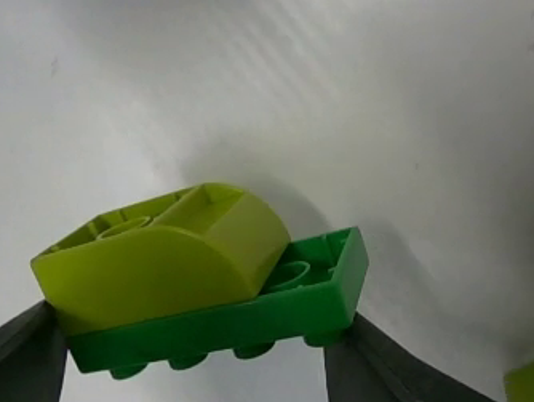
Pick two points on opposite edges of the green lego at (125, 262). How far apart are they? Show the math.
Physical size ≈ 5.6 cm
Opposite edges: (38, 281), (286, 229)
Size in the image = √((286 - 38)² + (281 - 229)²) = 253 px
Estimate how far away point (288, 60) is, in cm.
16.1
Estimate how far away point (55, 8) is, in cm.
17.6
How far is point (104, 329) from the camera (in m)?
0.13
